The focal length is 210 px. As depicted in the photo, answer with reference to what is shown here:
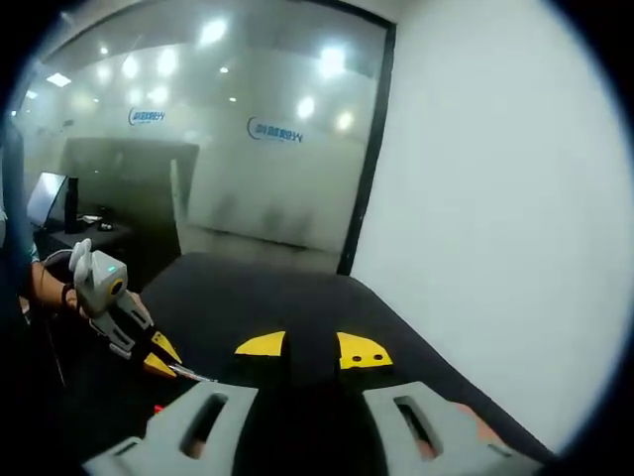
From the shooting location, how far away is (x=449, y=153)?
0.472 metres

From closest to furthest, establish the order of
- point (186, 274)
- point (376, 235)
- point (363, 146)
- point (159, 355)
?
point (159, 355) < point (186, 274) < point (376, 235) < point (363, 146)

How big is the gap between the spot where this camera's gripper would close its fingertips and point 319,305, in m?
0.440

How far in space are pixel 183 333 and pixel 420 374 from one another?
0.448 m

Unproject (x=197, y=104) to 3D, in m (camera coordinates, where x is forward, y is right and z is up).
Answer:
(0.677, -0.514, 0.580)

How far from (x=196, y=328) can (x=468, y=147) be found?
0.743m

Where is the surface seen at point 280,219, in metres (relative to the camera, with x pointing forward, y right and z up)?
(0.876, -0.144, 0.073)

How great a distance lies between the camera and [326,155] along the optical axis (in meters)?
0.858

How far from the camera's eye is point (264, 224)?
2.841 feet

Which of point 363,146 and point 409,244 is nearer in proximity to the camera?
point 409,244

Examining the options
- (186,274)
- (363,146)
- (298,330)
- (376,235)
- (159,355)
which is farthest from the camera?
(363,146)

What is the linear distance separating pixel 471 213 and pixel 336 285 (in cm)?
50.7

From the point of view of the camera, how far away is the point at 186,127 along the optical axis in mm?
691

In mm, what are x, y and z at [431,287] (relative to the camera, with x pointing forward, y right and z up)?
(478, 305, -132)

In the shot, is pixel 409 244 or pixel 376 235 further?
pixel 376 235

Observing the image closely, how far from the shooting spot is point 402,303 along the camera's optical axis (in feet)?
1.880

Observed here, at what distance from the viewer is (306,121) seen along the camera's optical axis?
2.647 ft

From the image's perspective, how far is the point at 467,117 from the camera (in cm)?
39.5

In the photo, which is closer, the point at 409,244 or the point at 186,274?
the point at 186,274

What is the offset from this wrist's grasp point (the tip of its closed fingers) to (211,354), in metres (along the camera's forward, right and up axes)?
(0.138, -0.176, -0.132)

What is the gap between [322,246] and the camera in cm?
94.1

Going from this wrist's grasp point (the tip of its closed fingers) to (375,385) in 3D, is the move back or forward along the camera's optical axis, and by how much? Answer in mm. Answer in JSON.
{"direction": "back", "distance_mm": 68}

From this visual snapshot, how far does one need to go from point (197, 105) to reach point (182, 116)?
3.21 inches

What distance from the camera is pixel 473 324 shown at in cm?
32.5

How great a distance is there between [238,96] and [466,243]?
978 mm

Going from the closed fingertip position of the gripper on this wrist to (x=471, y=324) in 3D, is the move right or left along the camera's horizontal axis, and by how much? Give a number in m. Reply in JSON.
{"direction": "right", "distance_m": 0.326}

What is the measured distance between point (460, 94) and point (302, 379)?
808mm
